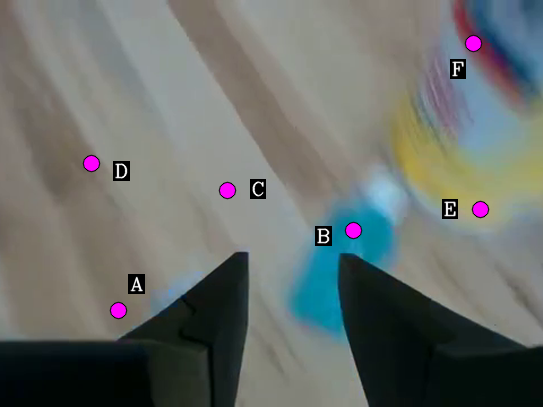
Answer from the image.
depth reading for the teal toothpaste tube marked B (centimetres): 21.5
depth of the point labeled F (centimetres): 12.7
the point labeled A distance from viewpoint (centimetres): 20.3
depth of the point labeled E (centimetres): 19.7
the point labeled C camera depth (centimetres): 22.3
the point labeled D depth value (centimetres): 22.8
